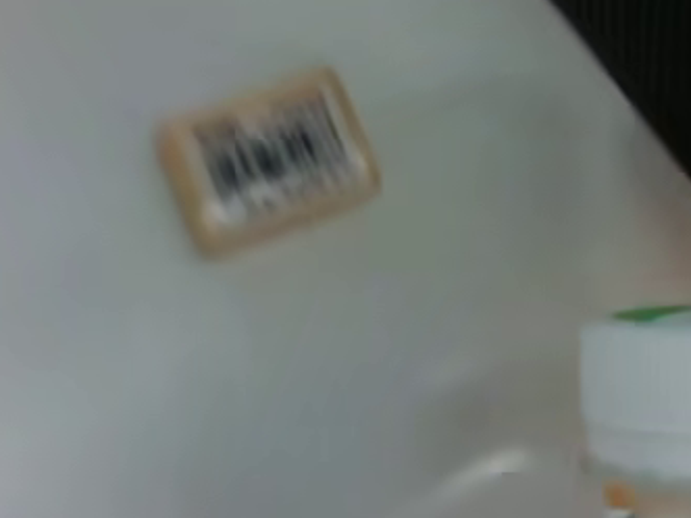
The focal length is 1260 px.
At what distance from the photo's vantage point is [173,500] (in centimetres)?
21.0

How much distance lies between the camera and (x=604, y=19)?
220mm

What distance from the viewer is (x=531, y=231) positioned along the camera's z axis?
0.742 ft

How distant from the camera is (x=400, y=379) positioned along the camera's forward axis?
8.60 inches

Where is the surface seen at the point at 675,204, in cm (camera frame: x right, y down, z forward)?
(6.1, -1.0, 23.1)

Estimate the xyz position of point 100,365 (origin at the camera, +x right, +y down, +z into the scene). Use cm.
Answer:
(-4.1, 1.8, 21.1)

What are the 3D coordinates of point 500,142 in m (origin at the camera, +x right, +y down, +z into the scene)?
(0.028, -0.021, 0.228)

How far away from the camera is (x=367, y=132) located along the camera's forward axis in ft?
0.735

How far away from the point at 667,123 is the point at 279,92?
0.231ft

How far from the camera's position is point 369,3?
0.747 ft

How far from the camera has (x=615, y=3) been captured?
0.701 ft

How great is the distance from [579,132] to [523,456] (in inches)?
2.36

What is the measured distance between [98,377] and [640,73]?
107 mm

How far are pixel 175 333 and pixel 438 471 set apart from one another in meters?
0.051

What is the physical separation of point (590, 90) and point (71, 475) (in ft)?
0.375

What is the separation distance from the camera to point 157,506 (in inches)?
8.23

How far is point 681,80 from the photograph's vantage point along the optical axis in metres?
0.212

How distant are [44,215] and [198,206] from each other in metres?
0.028
